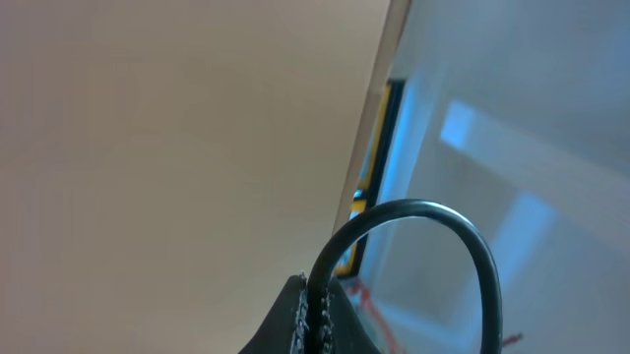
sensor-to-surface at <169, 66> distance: 41 cm
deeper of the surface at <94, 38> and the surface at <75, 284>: the surface at <75, 284>
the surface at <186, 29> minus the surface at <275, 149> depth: -15 cm
